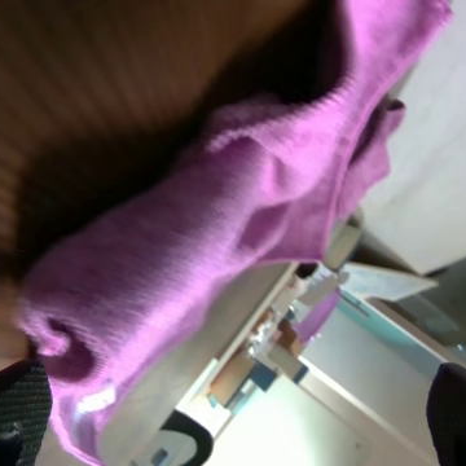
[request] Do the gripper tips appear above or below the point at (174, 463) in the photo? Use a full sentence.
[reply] The gripper tips appear above the point at (174, 463) in the photo.
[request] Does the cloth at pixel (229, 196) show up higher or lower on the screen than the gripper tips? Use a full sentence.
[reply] In the image, the cloth at pixel (229, 196) appears higher than the gripper tips.
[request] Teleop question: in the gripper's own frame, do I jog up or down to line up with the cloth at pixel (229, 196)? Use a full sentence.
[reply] In the tool frame, pointing straight at the cloth at pixel (229, 196) requires the gripper to move up.
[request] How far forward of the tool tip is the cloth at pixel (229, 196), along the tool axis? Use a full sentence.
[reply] The gripper's remaining advance to be level with the cloth at pixel (229, 196) is 4.5 centimeters.
